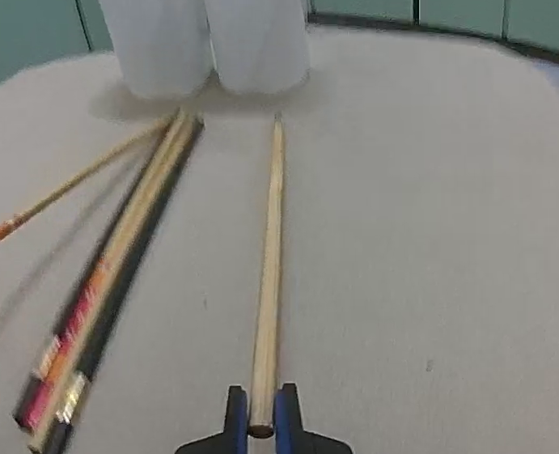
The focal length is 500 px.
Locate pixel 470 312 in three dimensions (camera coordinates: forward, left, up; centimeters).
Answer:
(18.5, -7.6, -3.3)

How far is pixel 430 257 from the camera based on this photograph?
0.690 ft

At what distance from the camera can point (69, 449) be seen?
152 millimetres

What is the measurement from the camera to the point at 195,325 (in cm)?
19.4

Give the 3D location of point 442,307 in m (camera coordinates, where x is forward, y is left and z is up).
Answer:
(0.188, -0.065, -0.031)

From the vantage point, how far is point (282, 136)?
294mm

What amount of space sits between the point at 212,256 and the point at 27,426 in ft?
0.362

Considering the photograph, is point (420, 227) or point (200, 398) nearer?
point (200, 398)

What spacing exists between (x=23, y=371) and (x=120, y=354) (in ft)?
0.149

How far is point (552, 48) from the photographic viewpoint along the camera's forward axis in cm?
163.1

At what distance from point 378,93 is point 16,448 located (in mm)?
306

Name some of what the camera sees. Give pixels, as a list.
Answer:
- plain wooden chopstick (270,254)

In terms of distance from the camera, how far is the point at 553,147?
274 millimetres

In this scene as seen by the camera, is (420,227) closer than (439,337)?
No

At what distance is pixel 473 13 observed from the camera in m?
1.727

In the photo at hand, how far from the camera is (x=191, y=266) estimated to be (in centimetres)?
22.0

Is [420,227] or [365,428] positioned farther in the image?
[420,227]

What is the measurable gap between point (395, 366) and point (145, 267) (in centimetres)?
12.0
